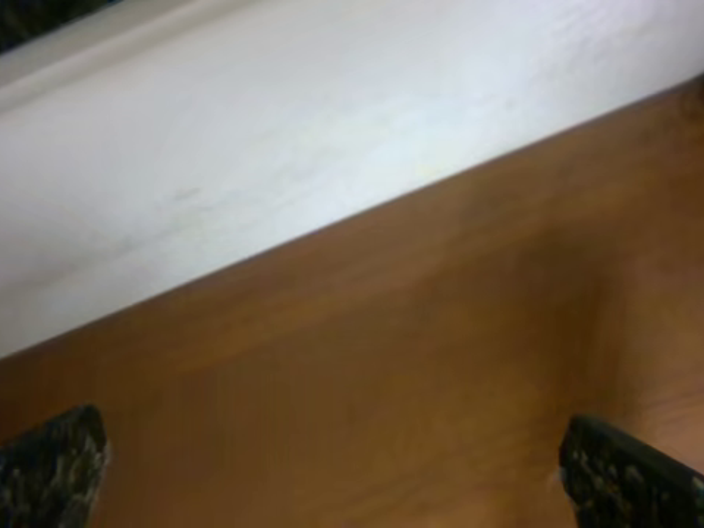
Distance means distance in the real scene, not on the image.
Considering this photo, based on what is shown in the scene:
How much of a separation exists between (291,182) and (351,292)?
178 millimetres

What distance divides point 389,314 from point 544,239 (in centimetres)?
23.8

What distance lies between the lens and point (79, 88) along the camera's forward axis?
475mm

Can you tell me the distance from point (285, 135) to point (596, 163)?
0.457 meters

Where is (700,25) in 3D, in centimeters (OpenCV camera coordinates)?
(48.1, -32.9, 66.1)

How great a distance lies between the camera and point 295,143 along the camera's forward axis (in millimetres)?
614

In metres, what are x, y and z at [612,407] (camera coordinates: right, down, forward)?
(0.291, 0.160, 0.534)

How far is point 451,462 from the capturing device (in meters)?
0.543

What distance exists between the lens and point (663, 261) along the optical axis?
605mm

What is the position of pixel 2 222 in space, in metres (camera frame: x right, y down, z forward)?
(-0.430, -0.051, 0.571)

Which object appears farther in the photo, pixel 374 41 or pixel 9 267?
pixel 9 267

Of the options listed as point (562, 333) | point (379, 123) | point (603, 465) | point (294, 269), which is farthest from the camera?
point (294, 269)

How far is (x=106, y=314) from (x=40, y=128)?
369 mm

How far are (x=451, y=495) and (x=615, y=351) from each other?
0.836 feet

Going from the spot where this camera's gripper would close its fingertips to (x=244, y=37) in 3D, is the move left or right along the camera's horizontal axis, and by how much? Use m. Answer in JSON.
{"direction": "left", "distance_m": 0.108}

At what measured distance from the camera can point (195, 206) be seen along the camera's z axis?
0.647m

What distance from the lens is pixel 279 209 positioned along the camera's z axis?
0.701m

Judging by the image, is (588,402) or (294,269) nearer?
(588,402)

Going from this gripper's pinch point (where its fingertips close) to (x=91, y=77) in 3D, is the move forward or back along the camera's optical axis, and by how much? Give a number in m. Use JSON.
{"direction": "forward", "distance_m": 0.375}

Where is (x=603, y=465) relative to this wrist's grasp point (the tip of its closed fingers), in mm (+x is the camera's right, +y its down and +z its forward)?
(47, 2, -11)

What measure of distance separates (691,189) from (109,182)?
0.760 meters

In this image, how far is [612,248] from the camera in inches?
24.82

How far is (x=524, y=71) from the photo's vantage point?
0.633m

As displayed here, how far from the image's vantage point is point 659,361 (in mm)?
546

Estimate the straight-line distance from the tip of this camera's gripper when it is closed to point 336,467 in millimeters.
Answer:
518

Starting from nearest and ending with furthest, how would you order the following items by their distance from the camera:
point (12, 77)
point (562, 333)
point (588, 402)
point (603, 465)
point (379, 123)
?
point (603, 465), point (12, 77), point (588, 402), point (562, 333), point (379, 123)

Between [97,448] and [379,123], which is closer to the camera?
[97,448]
